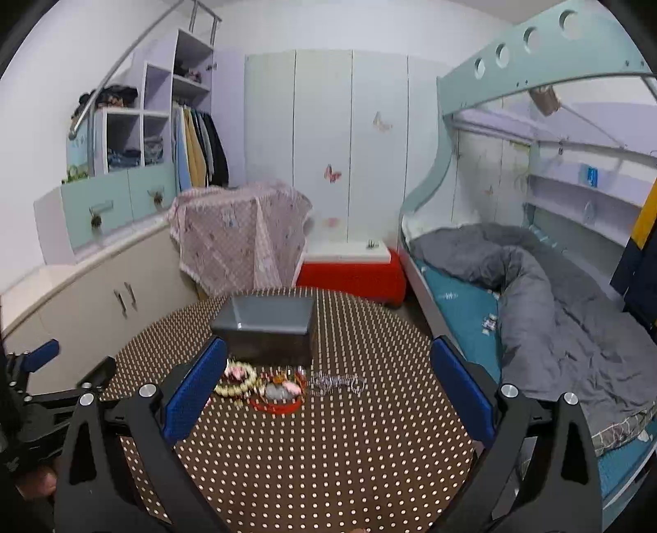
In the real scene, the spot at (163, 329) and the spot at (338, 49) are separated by 190 cm, point to point.
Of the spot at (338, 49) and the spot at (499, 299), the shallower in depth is the spot at (499, 299).
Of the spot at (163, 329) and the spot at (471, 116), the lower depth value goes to the spot at (163, 329).
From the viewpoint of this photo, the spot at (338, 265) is 156 cm away.
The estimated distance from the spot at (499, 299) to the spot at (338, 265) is 95 cm.
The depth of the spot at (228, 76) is 130 cm.
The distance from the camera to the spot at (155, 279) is 94 cm.
